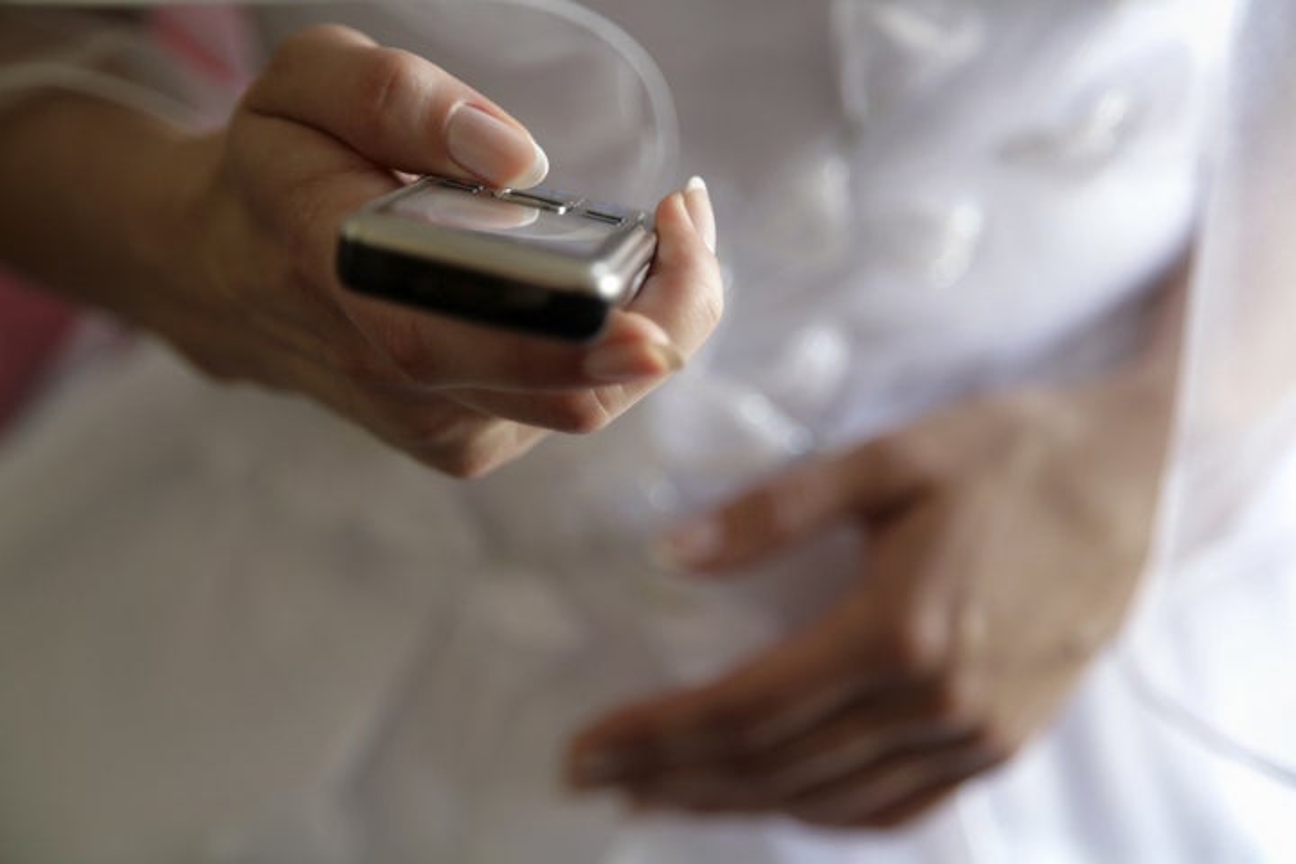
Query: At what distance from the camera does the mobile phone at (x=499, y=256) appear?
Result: 11.3 in
